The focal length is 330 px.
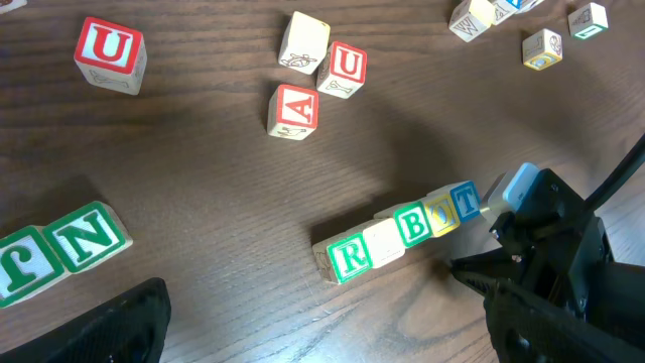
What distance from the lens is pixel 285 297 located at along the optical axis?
239mm

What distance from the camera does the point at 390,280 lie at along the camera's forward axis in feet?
0.90

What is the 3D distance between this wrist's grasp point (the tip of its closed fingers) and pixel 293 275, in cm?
15.5

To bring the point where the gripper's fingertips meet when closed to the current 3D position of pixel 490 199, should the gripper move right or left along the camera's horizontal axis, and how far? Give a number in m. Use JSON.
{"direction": "right", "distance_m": 0.105}

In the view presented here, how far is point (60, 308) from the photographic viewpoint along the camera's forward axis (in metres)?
0.19

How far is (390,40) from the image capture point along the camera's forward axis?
0.32 metres

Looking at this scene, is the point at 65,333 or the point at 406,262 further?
the point at 406,262

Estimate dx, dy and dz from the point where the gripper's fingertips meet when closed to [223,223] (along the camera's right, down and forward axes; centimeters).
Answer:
(-7.1, -0.4, 13.6)

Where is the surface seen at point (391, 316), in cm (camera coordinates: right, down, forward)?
(5.5, 11.1, 27.0)

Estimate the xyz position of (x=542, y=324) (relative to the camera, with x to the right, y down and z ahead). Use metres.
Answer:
(0.048, 0.031, 0.071)

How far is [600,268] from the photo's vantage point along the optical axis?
0.20 meters

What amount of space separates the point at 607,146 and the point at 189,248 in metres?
0.53

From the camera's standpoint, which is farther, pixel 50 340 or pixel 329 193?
pixel 329 193

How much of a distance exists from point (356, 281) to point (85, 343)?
21.7cm

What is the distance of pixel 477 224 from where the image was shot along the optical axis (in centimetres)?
32.2

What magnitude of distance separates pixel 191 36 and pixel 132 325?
0.23 metres

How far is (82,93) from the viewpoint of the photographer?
0.690 feet

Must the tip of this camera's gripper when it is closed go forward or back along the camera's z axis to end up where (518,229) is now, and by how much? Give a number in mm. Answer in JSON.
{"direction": "forward", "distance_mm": 94}

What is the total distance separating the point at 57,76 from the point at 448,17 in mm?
358

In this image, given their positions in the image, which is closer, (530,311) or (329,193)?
(530,311)

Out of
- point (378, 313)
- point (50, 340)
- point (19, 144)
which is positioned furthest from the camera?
point (378, 313)

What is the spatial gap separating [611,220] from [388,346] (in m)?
0.35

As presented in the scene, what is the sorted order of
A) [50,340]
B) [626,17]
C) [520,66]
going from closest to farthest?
[50,340] → [520,66] → [626,17]

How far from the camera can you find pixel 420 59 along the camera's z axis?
329 mm

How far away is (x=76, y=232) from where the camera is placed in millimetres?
172

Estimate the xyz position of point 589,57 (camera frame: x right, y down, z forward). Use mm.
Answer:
(369, -173, 453)

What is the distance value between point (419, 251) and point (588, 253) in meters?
0.12
